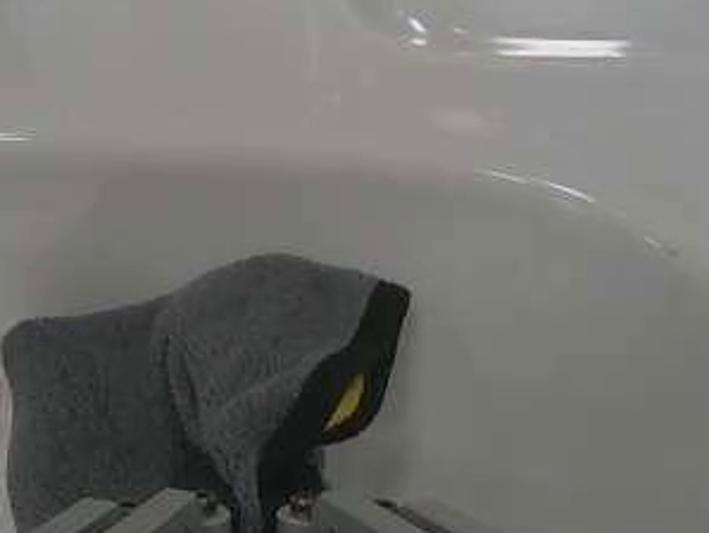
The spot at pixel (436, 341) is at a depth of 238 millimetres.
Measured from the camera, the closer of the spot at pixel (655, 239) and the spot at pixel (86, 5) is the spot at pixel (655, 239).
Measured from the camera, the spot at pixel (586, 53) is 259 millimetres away.
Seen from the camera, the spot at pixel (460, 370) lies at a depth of 242 millimetres.
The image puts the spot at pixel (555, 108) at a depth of 249 millimetres.
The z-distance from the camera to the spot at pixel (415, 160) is 240 millimetres.
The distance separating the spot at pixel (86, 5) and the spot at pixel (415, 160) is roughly 110 millimetres.
